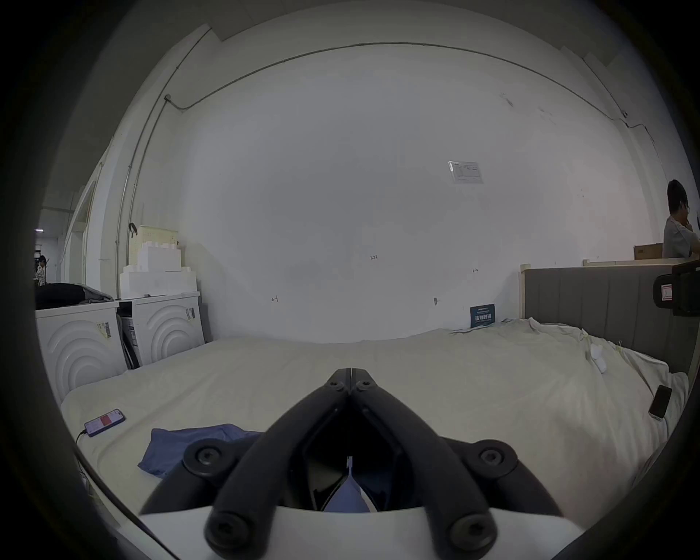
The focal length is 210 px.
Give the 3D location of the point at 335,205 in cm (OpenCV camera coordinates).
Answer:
(-9.4, -46.0, 120.9)

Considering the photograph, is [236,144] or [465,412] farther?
[236,144]

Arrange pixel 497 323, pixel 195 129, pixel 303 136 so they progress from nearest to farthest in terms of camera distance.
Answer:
pixel 497 323
pixel 303 136
pixel 195 129

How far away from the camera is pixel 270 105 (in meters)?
1.262

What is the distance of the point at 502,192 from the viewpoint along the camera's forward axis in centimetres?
105.8

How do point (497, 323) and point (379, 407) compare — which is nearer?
point (379, 407)

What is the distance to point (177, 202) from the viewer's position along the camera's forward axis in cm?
140.6

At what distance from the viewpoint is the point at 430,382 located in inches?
22.28

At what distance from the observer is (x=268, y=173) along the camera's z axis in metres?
1.266

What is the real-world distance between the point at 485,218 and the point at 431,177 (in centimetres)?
43.1

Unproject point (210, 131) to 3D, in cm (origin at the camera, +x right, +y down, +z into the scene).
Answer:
(-137.2, -146.3, 135.3)

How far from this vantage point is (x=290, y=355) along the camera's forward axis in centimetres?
93.4

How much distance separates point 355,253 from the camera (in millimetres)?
1199

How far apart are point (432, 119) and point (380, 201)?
2.594ft

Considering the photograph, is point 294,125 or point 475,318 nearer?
point 475,318

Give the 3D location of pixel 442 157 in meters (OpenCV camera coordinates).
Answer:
(0.601, -0.805, 1.108)

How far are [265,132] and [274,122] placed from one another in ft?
0.369

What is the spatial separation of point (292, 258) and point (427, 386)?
1033 millimetres

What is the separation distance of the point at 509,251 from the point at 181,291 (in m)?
2.208

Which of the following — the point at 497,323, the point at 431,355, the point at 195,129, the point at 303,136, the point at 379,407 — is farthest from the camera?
the point at 195,129

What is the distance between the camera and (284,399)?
536 mm

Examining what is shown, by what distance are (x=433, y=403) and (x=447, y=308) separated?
0.779 meters

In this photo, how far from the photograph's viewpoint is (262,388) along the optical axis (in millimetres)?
591
